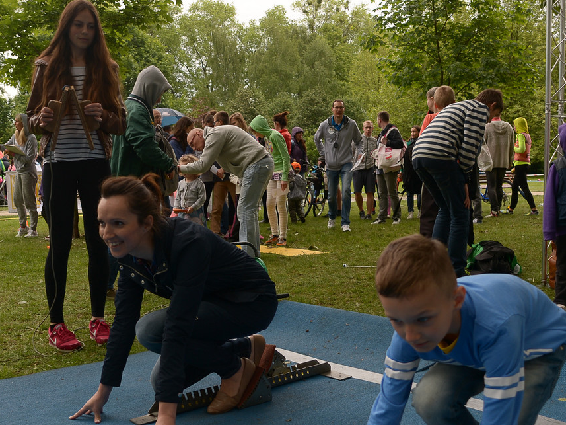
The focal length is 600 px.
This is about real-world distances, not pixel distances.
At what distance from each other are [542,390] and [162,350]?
150 centimetres

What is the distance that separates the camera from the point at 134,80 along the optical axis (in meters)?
37.6

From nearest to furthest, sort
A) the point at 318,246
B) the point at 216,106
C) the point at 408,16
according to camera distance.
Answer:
the point at 318,246 → the point at 408,16 → the point at 216,106

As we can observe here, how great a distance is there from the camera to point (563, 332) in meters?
2.19

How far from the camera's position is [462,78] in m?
15.4

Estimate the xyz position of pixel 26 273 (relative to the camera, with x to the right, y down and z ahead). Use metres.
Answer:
(-3.21, 0.76, 7.47)

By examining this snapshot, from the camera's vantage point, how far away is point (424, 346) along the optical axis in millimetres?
1831

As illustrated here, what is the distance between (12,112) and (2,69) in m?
36.2

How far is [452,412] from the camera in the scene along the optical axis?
2.17 metres

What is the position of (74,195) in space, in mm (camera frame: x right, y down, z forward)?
(-1451, -115, 4158)

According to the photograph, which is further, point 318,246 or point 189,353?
point 318,246

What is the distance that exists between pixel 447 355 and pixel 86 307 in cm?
420

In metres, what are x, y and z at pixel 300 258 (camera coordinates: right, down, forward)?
(0.23, 0.60, 7.99)

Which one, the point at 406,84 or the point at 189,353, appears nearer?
the point at 189,353

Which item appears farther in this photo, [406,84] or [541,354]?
[406,84]

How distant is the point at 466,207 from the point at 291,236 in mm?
5100

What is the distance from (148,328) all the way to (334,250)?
19.0ft

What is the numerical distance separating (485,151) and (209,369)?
9625 millimetres

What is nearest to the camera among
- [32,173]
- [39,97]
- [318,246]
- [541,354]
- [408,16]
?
[541,354]

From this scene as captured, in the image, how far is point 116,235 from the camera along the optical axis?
2.63m

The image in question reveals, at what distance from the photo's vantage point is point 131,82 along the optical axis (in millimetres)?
37330

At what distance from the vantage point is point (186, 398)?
3.26 meters

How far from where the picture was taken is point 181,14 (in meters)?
52.2
